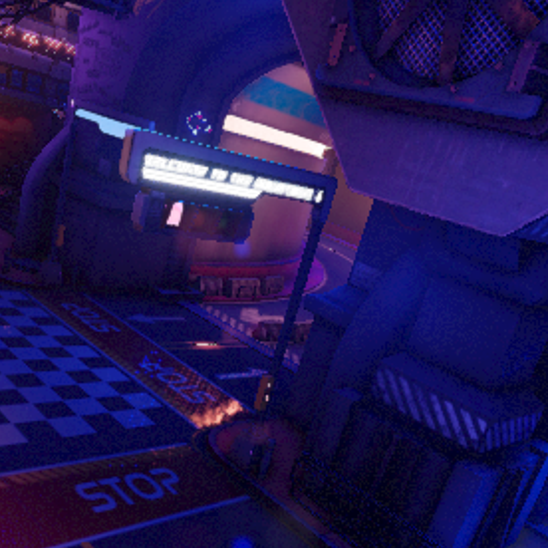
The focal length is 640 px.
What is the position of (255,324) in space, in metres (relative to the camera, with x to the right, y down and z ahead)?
(-0.94, 2.49, 29.42)

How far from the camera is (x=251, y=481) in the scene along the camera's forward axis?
14.9 meters

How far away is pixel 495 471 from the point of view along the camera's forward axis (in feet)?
41.5

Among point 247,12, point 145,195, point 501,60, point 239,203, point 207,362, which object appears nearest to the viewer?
point 501,60

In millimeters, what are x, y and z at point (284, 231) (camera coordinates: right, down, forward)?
(551, -2310, 39419)

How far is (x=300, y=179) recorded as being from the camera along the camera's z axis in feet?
45.0

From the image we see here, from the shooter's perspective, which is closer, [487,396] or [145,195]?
[145,195]

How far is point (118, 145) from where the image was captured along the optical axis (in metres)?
23.0

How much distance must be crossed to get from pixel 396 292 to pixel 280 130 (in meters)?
19.8

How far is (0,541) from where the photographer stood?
420 inches

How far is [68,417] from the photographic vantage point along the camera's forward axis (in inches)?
624

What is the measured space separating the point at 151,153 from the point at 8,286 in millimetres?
16483

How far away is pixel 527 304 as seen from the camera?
503 inches

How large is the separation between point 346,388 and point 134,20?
718 inches

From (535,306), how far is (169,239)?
63.9 feet

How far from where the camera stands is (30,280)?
25.9 metres

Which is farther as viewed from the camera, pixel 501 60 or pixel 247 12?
pixel 247 12

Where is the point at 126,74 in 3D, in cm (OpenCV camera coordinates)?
(-598, -770, 2666)

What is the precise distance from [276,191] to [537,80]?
18.0ft

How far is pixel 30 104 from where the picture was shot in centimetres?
4717

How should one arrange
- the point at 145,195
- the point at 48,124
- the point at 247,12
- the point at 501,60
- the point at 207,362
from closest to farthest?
the point at 501,60 → the point at 145,195 → the point at 207,362 → the point at 247,12 → the point at 48,124

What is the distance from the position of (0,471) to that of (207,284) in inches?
758

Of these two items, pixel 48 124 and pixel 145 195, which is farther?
pixel 48 124
